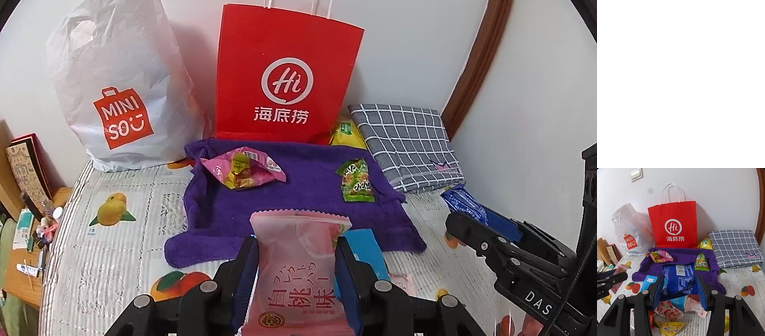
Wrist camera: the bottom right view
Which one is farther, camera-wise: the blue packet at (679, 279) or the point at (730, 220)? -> The point at (730, 220)
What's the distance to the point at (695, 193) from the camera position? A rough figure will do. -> 36 cm
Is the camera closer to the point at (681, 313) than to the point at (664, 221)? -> Yes
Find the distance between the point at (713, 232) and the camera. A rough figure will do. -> 45 cm
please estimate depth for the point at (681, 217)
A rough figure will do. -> 35 cm
